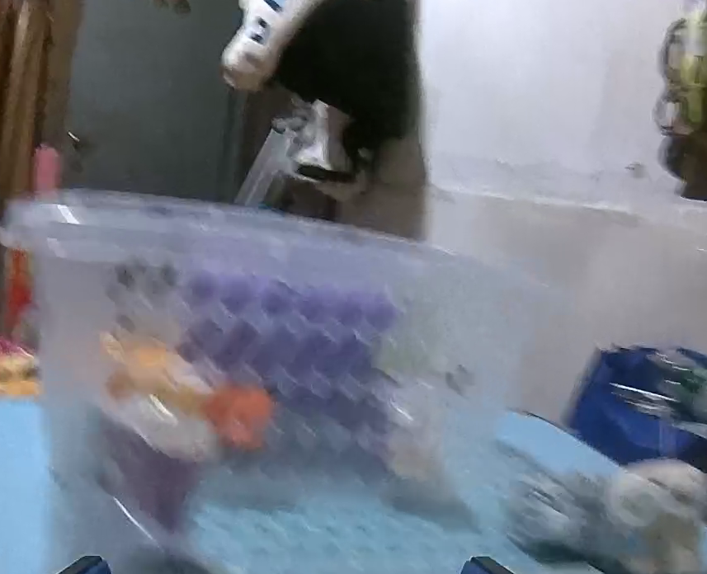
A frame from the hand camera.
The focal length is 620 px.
Query: Which of pixel <219, 505> and pixel <269, 249> is at the greater distance from the camera?
a) pixel <269, 249>
b) pixel <219, 505>
Result: b
Query: Work out how far pixel <657, 493> is from the camera's viewpoint.
a) 1.00 m
b) 0.13 m
c) 0.50 m
d) 0.25 m
Result: d
Query: Give the 3D distance separating pixel <284, 565> and pixel <657, 493>.
a) 0.17 m
b) 0.68 m
c) 0.35 m
d) 1.36 m
Result: a
Query: Which one is closer up, pixel <648, 530> or pixel <517, 208>?
a) pixel <517, 208>
b) pixel <648, 530>
Result: b
Query: How far back from the lens is pixel <284, 565>?
a) 0.13 m
b) 0.24 m
Result: b
